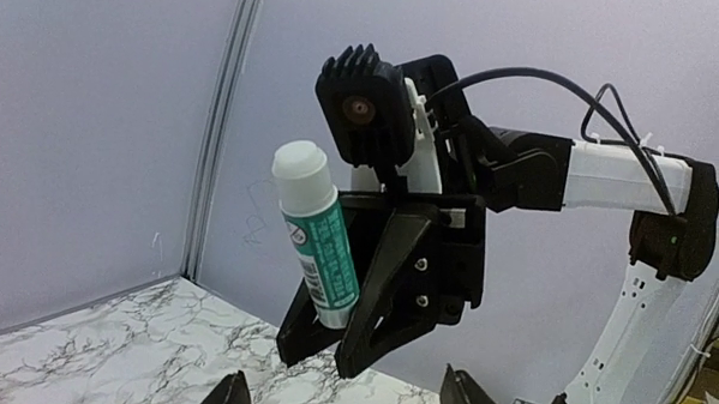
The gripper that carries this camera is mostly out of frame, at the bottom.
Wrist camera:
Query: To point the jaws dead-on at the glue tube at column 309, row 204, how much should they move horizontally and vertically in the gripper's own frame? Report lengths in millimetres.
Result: You'd move 12 millimetres to the left and 28 millimetres up.
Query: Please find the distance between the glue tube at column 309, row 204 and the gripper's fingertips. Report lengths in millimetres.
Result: 59 millimetres from the fingertips.
